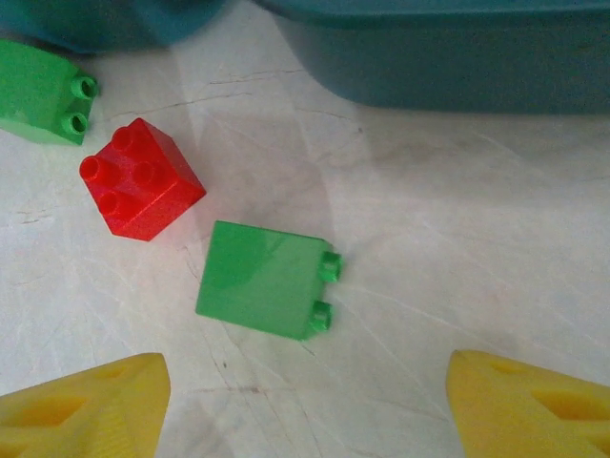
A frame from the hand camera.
Q: Scanning the image right to left, which of the red studded brick located at (141,191) or the green brick located at (262,276) would the arm reach last?
A: The red studded brick
Q: In Hebrew reading order, which of the green brick located at (262,276) or the red studded brick located at (141,191) would be read first?
A: The green brick
